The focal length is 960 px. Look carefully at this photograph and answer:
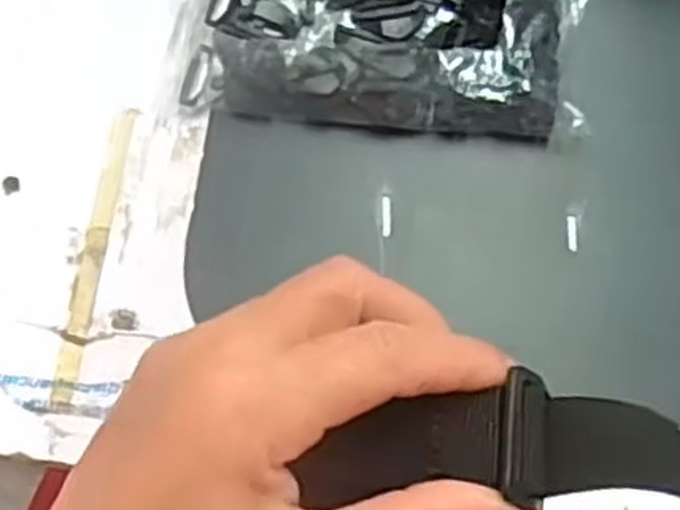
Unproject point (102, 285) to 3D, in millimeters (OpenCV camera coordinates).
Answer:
(-98, 12, 400)

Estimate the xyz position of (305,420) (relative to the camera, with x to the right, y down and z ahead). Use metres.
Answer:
(-0.008, 0.038, 0.223)

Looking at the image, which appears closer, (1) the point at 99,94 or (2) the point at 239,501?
(2) the point at 239,501

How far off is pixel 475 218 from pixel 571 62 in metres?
0.087

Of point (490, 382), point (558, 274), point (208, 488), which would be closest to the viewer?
point (208, 488)

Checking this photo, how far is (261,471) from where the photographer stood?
8.61 inches

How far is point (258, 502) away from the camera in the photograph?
0.223m

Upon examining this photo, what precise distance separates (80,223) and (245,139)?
0.079 m

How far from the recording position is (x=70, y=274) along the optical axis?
1.319 feet

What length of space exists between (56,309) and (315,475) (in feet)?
0.638

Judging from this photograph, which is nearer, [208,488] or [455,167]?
[208,488]

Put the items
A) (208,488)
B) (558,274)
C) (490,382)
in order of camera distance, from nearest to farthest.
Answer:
(208,488) < (490,382) < (558,274)

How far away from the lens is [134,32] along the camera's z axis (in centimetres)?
43.8

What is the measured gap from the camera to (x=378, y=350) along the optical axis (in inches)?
9.11

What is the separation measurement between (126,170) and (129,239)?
3.2 centimetres

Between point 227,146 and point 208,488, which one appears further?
point 227,146

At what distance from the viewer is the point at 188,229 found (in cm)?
40.7

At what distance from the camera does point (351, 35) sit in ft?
1.415

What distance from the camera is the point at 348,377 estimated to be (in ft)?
0.745

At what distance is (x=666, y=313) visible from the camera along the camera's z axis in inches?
15.66

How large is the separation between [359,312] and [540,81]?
0.655 ft

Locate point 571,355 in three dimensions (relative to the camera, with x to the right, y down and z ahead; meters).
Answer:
(0.094, 0.040, 0.394)

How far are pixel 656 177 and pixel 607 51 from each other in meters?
0.062
